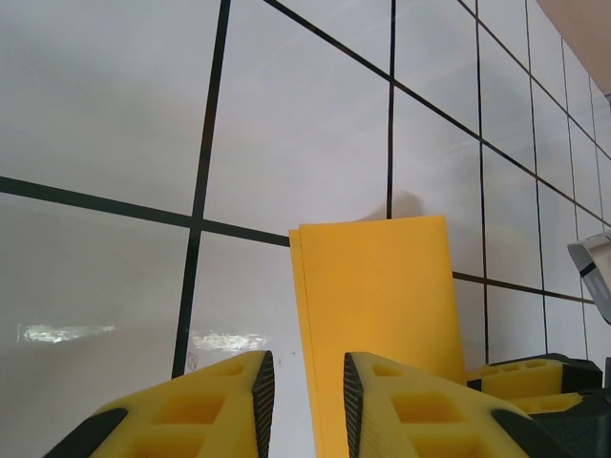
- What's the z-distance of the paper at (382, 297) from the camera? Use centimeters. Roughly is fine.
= 18
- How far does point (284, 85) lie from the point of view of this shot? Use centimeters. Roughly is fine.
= 16
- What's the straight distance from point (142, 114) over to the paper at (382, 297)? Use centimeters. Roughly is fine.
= 13
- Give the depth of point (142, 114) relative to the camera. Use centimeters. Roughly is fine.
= 12
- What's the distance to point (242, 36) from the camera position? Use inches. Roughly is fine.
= 6
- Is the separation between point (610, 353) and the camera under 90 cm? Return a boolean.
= True
